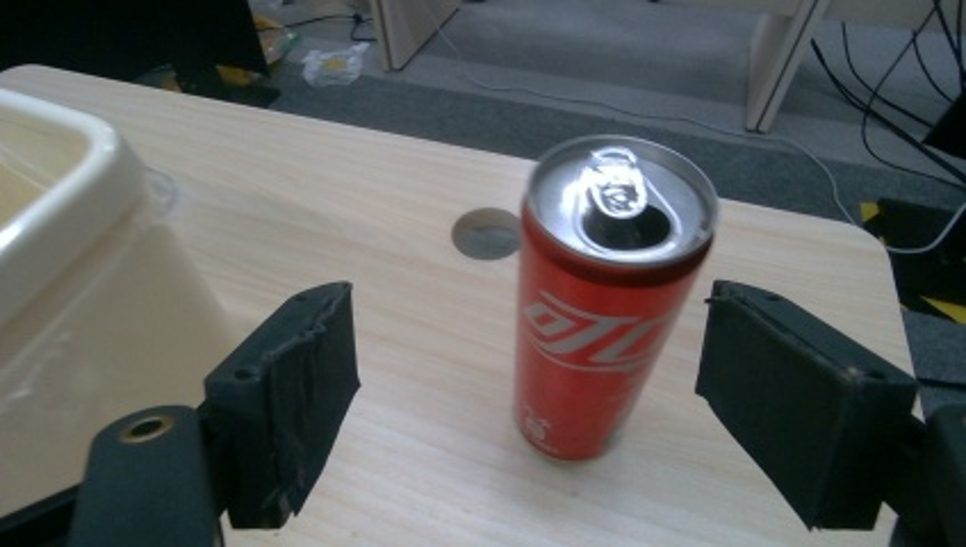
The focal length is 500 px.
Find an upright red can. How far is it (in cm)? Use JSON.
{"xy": [604, 308], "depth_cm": 13.9}
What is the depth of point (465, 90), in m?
1.59
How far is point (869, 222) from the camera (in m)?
1.19
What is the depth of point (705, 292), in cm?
29.7
